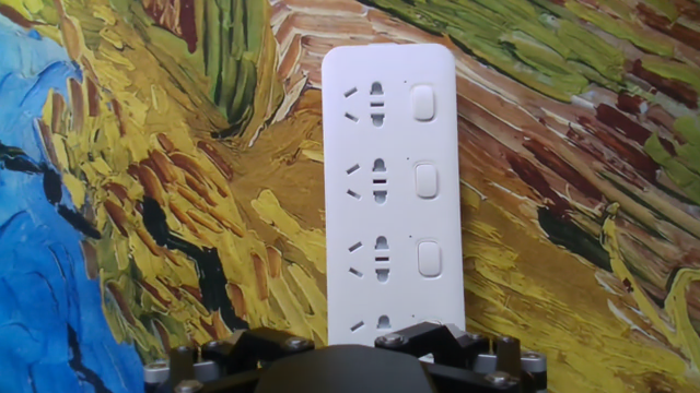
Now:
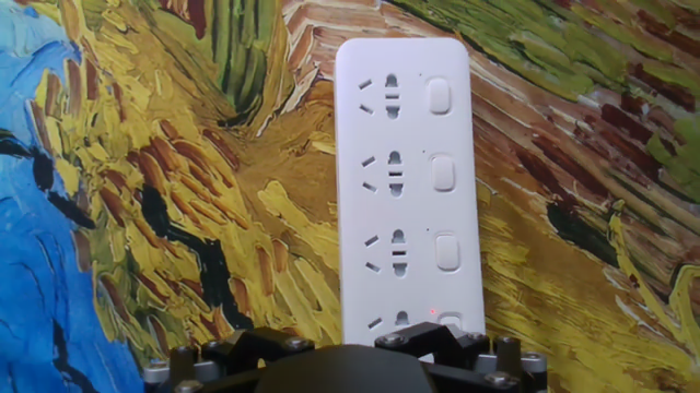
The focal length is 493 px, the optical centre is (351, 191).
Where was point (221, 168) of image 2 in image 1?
[215, 178]
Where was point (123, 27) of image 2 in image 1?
[119, 45]
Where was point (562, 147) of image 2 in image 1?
[554, 150]
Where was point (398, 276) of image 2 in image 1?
[381, 281]
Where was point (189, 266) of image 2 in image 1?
[188, 273]
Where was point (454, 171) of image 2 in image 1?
[437, 179]
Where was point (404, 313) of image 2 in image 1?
[385, 317]
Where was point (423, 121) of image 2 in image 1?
[408, 128]
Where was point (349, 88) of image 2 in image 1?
[334, 97]
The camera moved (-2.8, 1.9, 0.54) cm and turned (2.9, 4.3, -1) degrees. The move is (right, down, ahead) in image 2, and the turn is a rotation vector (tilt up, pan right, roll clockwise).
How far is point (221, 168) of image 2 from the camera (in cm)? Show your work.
Same point in image 1: (215, 178)
Lens distortion: small
Corrected for the turn = (215, 178) rotated by (-2.9, -4.3, 1) degrees = (174, 200)
Shift in x = 174 - 221 = -47 px
Pixels from centre = 174 - 351 = -177 px
Depth = (focal length * move right - pixels from centre * move ahead) / shift = (493 * (-2.8) - (-177) * 0.54) / (-47) = (-1380.4 - (-95.58)) / (-47) = -1284.82 / (-47) = 27.3 cm
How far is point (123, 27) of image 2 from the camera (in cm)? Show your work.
Same point in image 1: (119, 45)
Lens distortion: small
Corrected for the turn = (119, 45) rotated by (-2.9, -4.3, 1) degrees = (78, 62)
Shift in x = 78 - 123 = -45 px
Pixels from centre = 78 - 351 = -273 px
Depth = (focal length * move right - pixels from centre * move ahead) / shift = (493 * (-2.8) - (-273) * 0.54) / (-45) = (-1380.4 - (-147.42)) / (-45) = -1232.98 / (-45) = 27.4 cm
